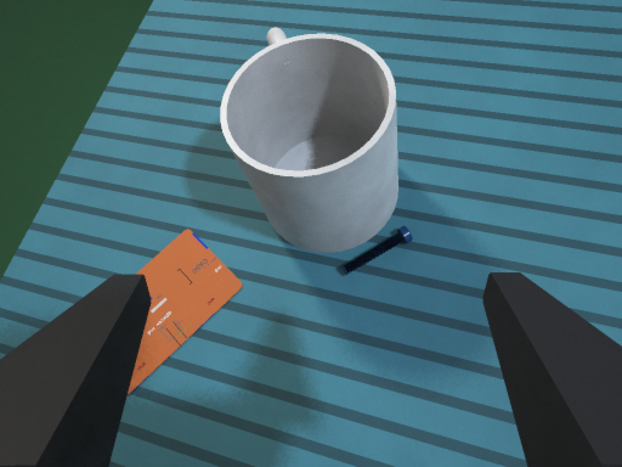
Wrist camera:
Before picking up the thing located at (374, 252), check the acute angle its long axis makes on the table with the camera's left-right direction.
~29°.
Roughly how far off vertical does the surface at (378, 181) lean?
~0°.
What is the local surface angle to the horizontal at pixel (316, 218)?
~90°.
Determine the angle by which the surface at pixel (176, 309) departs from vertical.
~90°.
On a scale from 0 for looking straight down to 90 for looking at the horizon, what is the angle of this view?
~27°.
